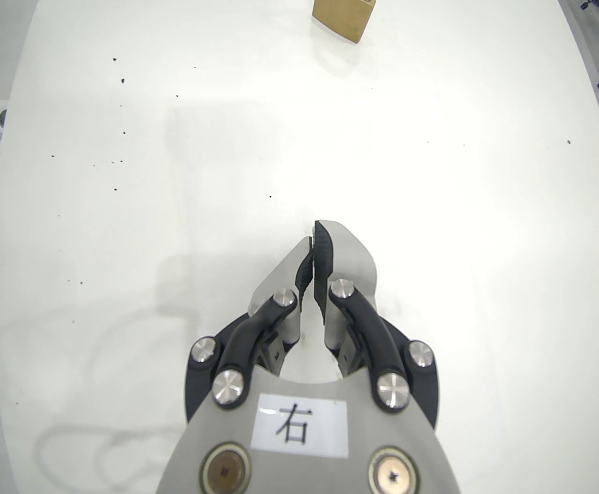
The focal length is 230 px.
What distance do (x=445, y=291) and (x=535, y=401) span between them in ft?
0.452

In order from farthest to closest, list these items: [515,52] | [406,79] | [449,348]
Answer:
[515,52]
[406,79]
[449,348]

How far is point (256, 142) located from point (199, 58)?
0.269ft

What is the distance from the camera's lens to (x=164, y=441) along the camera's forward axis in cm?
12.3

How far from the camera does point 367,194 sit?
162mm

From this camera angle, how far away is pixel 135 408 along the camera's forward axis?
123 mm

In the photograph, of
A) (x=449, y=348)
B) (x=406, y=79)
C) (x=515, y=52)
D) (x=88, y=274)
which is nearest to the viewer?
(x=88, y=274)

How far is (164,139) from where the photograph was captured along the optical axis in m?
0.147

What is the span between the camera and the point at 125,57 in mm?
150

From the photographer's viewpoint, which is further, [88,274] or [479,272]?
[479,272]

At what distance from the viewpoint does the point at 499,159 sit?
18.8cm

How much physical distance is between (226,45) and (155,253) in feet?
0.533

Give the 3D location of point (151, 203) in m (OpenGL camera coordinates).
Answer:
(-0.101, 0.020, -0.140)

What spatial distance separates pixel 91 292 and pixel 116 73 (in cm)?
15.7

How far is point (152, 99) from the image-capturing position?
149 millimetres

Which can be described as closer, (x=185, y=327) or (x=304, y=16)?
(x=185, y=327)

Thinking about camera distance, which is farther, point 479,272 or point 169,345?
point 479,272

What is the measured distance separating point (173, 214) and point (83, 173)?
0.071 metres

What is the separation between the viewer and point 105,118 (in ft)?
0.470

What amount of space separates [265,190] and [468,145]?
17.3 centimetres

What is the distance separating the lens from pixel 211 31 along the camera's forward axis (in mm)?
161

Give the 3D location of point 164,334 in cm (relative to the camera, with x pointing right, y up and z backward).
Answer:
(-8.8, -6.3, -13.1)

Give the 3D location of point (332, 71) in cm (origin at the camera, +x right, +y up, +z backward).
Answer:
(2.1, 12.8, -17.1)
